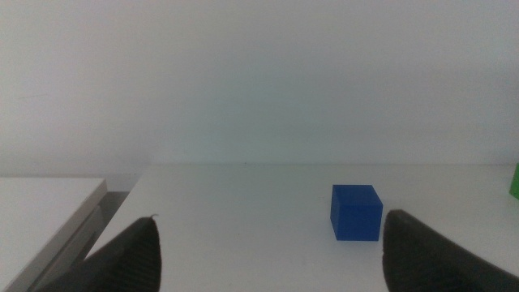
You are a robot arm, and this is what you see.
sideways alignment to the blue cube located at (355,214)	Right 0.110 m
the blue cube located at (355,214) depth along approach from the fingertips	0.277 m
